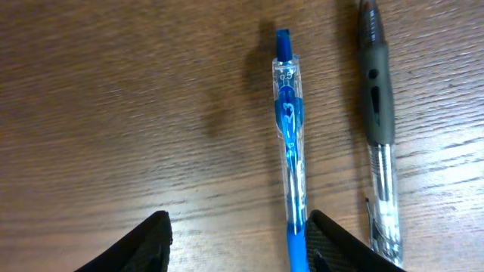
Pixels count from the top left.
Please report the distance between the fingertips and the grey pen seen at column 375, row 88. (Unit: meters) approx 0.073 meters
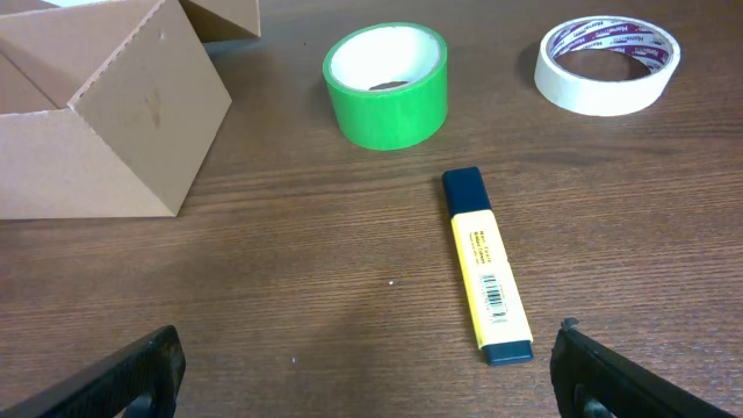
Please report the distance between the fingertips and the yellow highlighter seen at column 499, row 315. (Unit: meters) approx 0.113 meters
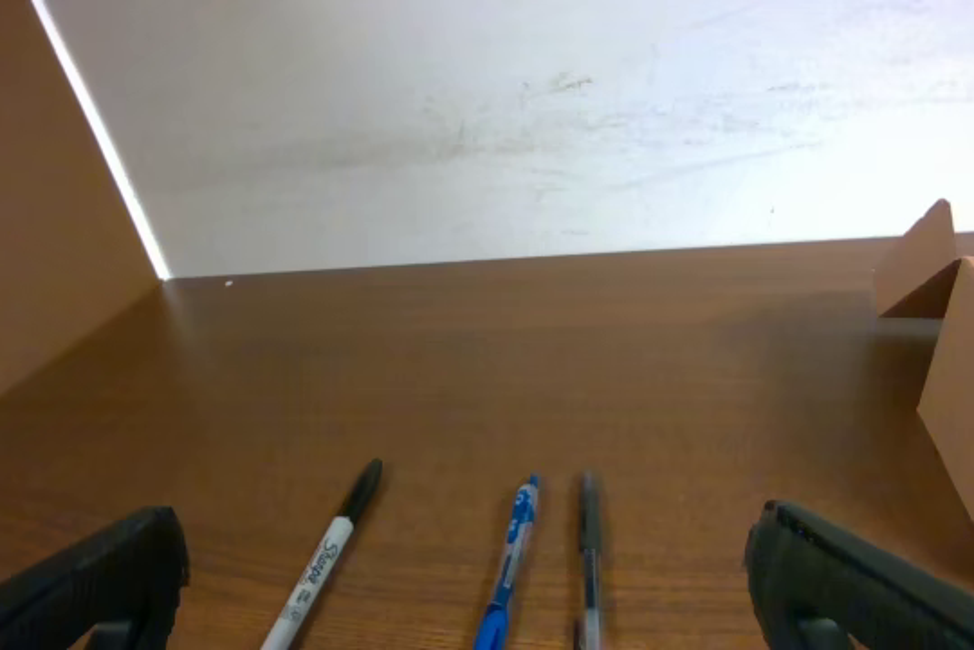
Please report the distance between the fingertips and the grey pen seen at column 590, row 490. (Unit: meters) approx 0.239 meters
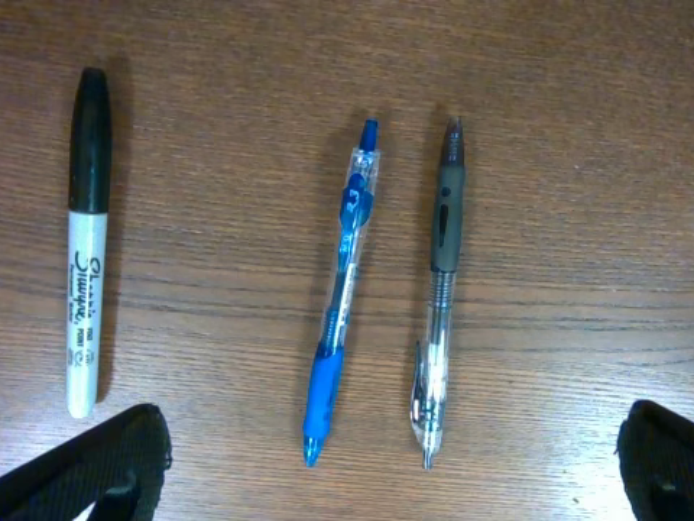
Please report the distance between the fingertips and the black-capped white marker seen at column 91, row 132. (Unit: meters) approx 0.151 meters
